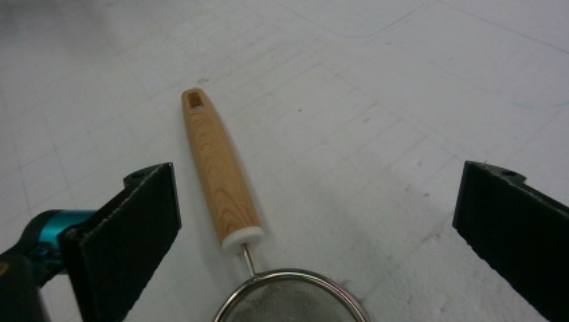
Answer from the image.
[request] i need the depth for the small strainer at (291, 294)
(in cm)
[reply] 13.0cm
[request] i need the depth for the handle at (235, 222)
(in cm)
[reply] 13.8cm
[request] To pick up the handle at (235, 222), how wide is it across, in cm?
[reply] 2.1cm
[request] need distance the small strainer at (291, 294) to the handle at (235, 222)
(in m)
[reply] 0.041m
